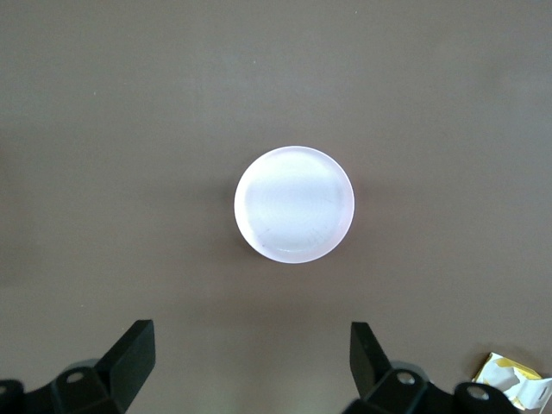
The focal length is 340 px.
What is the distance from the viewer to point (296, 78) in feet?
1.615

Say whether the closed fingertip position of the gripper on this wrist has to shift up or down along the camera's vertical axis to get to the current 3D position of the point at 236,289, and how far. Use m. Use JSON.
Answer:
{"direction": "down", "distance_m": 0.077}

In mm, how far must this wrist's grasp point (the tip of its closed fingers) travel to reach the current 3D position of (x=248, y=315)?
431

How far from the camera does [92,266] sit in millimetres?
550

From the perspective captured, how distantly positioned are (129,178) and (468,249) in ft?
1.852

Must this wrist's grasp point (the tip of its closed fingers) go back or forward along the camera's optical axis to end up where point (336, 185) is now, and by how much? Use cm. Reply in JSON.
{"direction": "forward", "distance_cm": 35.9}

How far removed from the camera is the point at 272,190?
524mm

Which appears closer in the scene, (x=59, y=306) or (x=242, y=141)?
(x=242, y=141)

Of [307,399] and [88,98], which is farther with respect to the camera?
[307,399]

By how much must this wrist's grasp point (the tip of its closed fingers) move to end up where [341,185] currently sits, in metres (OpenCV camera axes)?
(0.110, -0.095, 0.356)

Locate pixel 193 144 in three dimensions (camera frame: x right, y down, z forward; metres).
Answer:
(-0.129, -0.098, 0.511)

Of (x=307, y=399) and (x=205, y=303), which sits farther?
(x=307, y=399)

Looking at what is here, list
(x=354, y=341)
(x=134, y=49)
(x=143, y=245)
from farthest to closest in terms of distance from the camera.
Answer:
1. (x=143, y=245)
2. (x=134, y=49)
3. (x=354, y=341)

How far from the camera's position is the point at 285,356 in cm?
59.4

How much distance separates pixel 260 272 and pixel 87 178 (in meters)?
0.312

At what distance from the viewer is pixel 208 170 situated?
20.44 inches

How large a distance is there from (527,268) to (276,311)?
436mm

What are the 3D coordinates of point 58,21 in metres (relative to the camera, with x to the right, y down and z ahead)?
(-0.312, -0.266, 0.470)

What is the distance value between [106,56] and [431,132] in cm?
49.8

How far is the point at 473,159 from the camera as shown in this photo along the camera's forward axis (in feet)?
1.715

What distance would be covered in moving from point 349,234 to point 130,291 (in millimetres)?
379

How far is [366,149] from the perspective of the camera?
1.695 feet

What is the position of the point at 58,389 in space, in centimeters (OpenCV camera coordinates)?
(-6.7, 5.5, 10.1)

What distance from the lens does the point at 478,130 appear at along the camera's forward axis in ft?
1.683

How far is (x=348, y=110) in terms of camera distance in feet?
1.652

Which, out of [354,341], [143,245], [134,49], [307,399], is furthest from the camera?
[307,399]

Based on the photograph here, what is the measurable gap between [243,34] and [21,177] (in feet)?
1.334
